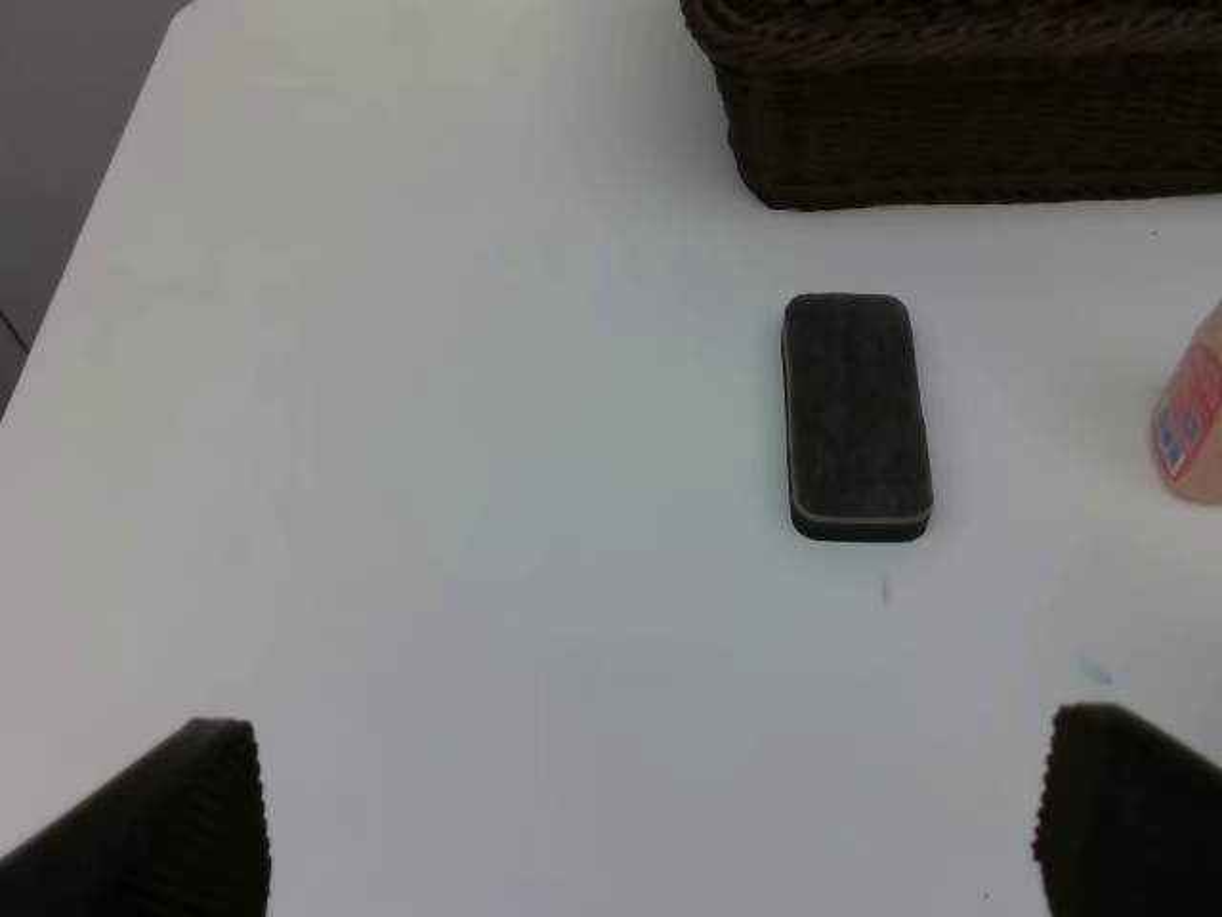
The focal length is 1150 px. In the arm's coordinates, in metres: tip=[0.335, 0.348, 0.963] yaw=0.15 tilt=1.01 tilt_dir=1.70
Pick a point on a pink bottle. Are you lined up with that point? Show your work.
Pink bottle: pixel (1192, 411)
Where the gripper would land if it went straight down: below the picture
Gap right in the picture: about 0.206 m
Gap up in the picture: about 0.203 m
Picture right, in the arm's axes = (cos(yaw), sin(yaw)) = (cos(0.15), sin(0.15)) = (0.989, 0.149)
Picture up, in the arm's axes = (-sin(yaw), cos(yaw)) = (-0.149, 0.989)
Move = gap right * picture right + gap up * picture up = 0.206 * (0.989, 0.149) + 0.203 * (-0.149, 0.989) = (0.173, 0.231) m
Goal = tip + move = (0.335, 0.348) + (0.173, 0.231) = (0.508, 0.579) m
Distance to move = sqrt(0.173^2 + 0.231^2) = 0.289 m
Lined up (within 0.02 m)? 0.289 >= 0.02, so no
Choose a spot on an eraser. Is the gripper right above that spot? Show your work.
Eraser: pixel (860, 415)
Where the gripper would land if it went straight down: below the picture
Gap right in the picture: about 0.097 m
Gap up in the picture: about 0.219 m
Picture right, in the arm's axes = (cos(yaw), sin(yaw)) = (cos(0.15), sin(0.15)) = (0.989, 0.149)
Picture up, in the arm's axes = (-sin(yaw), cos(yaw)) = (-0.149, 0.989)
Move = gap right * picture right + gap up * picture up = 0.097 * (0.989, 0.149) + 0.219 * (-0.149, 0.989) = (0.063, 0.231) m
Goal = tip + move = (0.335, 0.348) + (0.063, 0.231) = (0.398, 0.579) m
Distance to move = sqrt(0.063^2 + 0.231^2) = 0.239 m
Lined up (within 0.02 m)? 0.239 >= 0.02, so no
